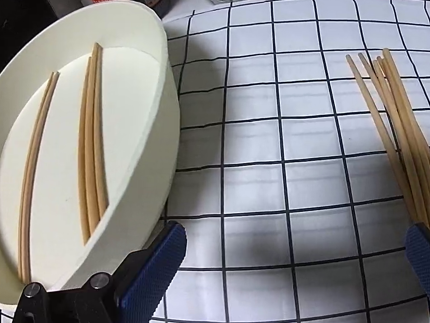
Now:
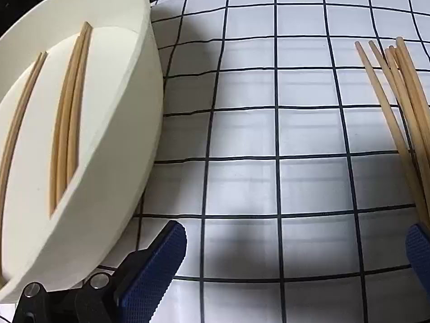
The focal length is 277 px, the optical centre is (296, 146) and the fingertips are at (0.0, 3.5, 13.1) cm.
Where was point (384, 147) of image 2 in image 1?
[374, 148]
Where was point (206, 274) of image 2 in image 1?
[228, 265]
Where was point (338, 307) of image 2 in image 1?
[342, 286]
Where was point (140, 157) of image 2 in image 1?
[167, 168]
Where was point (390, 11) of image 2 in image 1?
[377, 24]
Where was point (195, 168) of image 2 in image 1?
[212, 174]
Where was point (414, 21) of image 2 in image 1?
[400, 31]
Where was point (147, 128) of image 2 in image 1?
[171, 142]
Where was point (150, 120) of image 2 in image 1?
[172, 135]
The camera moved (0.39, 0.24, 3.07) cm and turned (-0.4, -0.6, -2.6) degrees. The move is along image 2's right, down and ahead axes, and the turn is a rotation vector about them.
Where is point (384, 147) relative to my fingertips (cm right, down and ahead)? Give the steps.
Match in image 1: (374, 148)
Lens distortion: small
With the camera's turn undone = (374, 148) rotated by (0.4, 0.6, 2.6) degrees = (377, 150)
Shift in x = 377 - 384 = -7 px, too small to triangulate
Depth by eye: about 18.7 cm
Right of the camera: about 6.1 cm
Down from the camera: about 0.1 cm
Offset = (right, down, depth) - fingertips = (6.1, 0.1, 18.7) - (0.0, 3.5, 13.1) = (6.1, -3.4, 5.6) cm
Is that point where the fingertips would close? no
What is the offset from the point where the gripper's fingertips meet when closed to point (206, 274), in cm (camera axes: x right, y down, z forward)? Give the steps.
Match in image 1: (228, 265)
Lens distortion: too large to triangulate
Depth by eye: about 14.5 cm
Right of the camera: about -5.3 cm
Down from the camera: about 7.6 cm
Offset = (right, down, depth) - fingertips = (-5.3, 7.6, 14.5) - (0.0, 3.5, 13.1) = (-5.3, 4.1, 1.4) cm
Is that point where the fingertips would close? no
